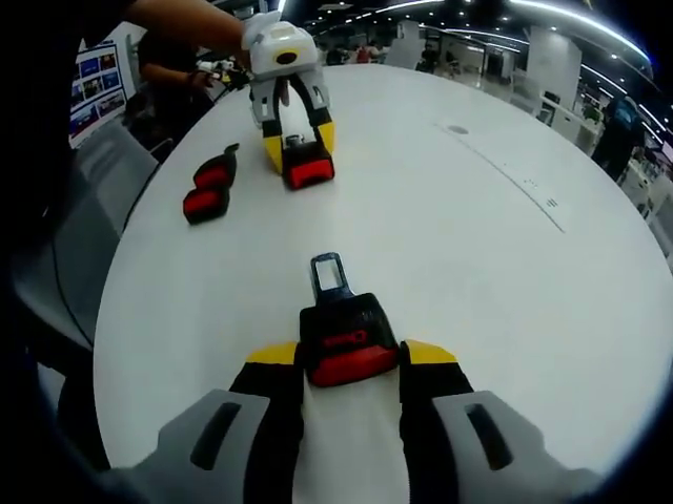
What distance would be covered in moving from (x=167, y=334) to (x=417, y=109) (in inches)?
22.50

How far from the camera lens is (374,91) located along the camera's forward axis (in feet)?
1.790

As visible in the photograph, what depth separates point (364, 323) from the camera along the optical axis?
109 mm

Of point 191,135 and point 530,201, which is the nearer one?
point 530,201

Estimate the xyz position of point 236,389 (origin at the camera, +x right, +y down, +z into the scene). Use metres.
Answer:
(-0.039, 0.051, 0.062)

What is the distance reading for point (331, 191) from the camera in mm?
224

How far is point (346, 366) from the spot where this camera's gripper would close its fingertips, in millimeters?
28

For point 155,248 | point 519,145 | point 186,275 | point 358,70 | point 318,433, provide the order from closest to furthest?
point 318,433 < point 186,275 < point 155,248 < point 519,145 < point 358,70

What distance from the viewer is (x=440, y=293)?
144 millimetres

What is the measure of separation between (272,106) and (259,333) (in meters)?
0.237

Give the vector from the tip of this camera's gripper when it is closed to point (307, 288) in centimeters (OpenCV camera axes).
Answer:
(-2.9, -3.4, 3.0)

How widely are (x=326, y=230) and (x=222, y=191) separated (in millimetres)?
123

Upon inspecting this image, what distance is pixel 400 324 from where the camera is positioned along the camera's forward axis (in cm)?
13.3

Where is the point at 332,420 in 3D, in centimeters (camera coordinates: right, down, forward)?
(-0.6, 9.7, 9.8)

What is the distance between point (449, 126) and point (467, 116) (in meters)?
0.141

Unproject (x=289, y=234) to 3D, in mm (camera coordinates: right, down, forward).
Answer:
(-46, -12, 189)

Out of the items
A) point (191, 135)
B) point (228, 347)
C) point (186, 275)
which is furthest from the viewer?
point (191, 135)

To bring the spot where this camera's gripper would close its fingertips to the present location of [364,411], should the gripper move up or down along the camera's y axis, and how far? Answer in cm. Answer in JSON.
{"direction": "down", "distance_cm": 3.0}

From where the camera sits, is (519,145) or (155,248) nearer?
(155,248)

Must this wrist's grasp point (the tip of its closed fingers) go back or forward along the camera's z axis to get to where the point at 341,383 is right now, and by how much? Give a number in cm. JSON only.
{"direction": "back", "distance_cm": 2.5}

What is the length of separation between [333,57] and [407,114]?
17.883 feet

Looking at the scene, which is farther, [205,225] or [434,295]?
[205,225]

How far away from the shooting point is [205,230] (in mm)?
205

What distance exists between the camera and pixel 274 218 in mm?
204

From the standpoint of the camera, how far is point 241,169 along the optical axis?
27.9 cm

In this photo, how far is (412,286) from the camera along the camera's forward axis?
0.490ft

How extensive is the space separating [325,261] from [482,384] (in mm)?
139
